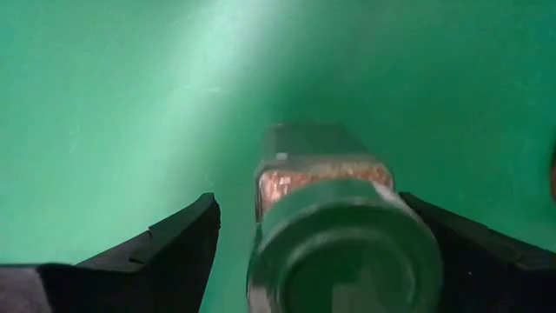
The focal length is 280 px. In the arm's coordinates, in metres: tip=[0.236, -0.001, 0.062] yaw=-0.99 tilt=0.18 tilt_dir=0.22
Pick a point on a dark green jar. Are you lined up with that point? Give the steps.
Dark green jar: pixel (344, 252)
Spot straight below the gripper: (306, 208)
Error right in the picture ≈ 0.001 m
Error up in the picture ≈ 0.007 m, ignoring height (the point only appears below the landing spot because of the viewpoint)
Picture right, in the arm's axes = (cos(yaw), sin(yaw)) = (cos(-0.99), sin(-0.99)) = (0.549, -0.836)
Picture up, in the arm's axes = (-sin(yaw), cos(yaw)) = (0.836, 0.549)
Move = error right × picture right + error up × picture up = 0.001 × (0.549, -0.836) + 0.007 × (0.836, 0.549) = (0.006, 0.003) m
New position = tip + move = (0.236, -0.001) + (0.006, 0.003) = (0.242, 0.002) m
Length of the move = √(0.006² + 0.003²) = 0.007 m
Lined up (within 0.02 m)? 0.007 < 0.02, so yes
